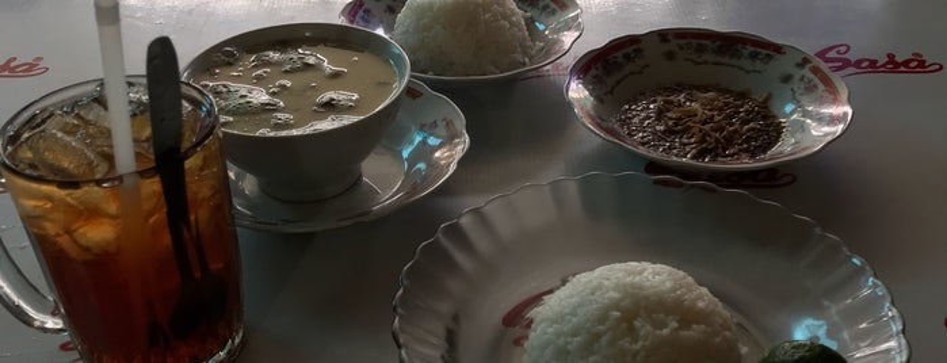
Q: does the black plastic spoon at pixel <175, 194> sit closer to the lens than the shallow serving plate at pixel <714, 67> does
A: yep
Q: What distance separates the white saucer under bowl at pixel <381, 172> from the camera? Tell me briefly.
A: Approximately 834mm.
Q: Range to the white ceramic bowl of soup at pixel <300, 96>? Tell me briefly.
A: 797mm from the camera.
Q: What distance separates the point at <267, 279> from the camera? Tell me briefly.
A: Depth: 755mm.
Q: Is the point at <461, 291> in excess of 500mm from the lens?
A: yep
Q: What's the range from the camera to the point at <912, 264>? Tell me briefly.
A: It's about 755mm away.
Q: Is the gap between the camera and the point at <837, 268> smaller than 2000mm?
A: yep
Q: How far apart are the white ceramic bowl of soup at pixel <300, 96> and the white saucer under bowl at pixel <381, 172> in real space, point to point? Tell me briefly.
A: Estimated: 72mm.
